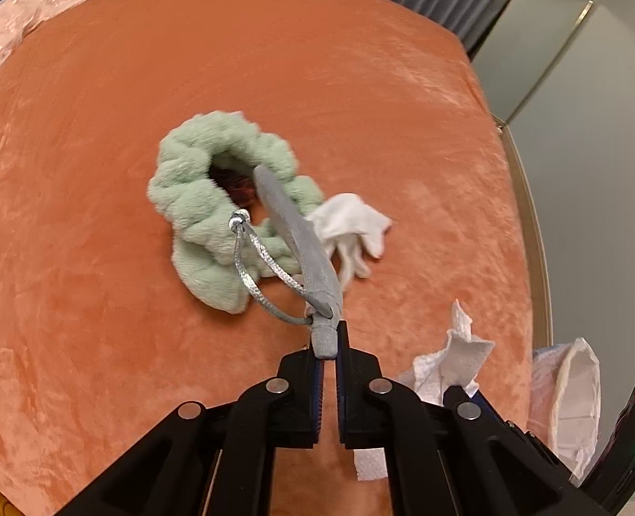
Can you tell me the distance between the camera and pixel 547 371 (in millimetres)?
312

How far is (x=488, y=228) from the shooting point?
0.37 m

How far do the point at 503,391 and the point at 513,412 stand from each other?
0.134 ft

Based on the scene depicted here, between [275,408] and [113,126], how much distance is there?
0.39m

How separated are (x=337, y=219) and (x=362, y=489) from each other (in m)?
0.25

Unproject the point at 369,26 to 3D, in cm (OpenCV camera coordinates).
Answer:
(13.5, -63.7, 58.7)

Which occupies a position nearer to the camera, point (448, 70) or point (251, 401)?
point (251, 401)

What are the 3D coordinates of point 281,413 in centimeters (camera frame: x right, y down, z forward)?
(-1.1, 4.4, 7.2)

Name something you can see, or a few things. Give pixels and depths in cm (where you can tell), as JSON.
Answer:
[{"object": "green fluffy scrunchie band", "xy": [202, 205]}, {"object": "white glove", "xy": [352, 228], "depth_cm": 24.2}, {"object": "grey fabric pouch", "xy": [298, 237]}]

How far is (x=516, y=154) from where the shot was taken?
1.42 m

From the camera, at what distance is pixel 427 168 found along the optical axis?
0.38 m

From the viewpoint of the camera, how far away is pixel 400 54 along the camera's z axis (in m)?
0.54

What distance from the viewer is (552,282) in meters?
1.00

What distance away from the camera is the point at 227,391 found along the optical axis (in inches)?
8.16

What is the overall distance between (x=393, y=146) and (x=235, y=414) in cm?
39.2

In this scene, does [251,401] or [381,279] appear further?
[381,279]

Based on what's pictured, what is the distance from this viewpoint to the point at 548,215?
1.11 meters
